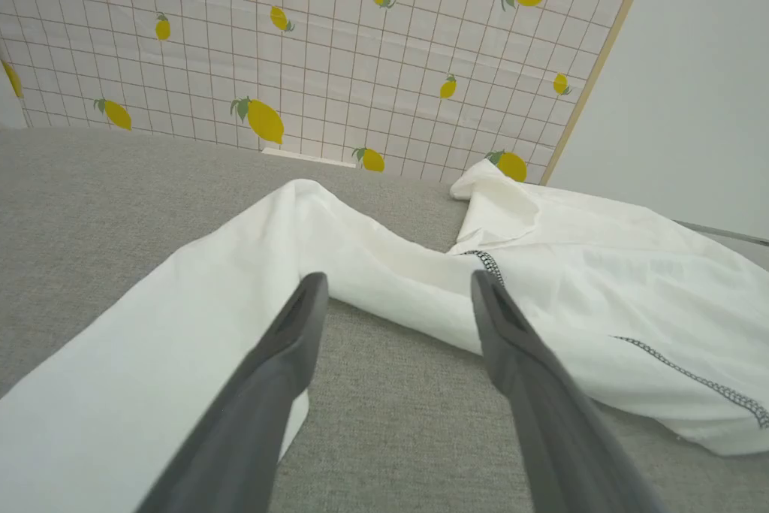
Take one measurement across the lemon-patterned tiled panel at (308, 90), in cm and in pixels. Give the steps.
Real span ≈ 124.7 cm
Edges: (23, 90), (583, 90)
Span in pixels = 583 − 23 = 560 px
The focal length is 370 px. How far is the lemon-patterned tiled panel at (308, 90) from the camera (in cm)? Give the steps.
Depth = focal length × real span ÷ span in pixels = 370 × 124.7 ÷ 560 = 82.4 cm
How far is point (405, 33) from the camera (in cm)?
72.3
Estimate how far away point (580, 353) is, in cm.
18.5
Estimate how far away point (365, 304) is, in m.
0.20
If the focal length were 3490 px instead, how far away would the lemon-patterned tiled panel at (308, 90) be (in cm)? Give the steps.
Depth = focal length × real span ÷ span in pixels = 3490 × 124.7 ÷ 560 = 777.1 cm
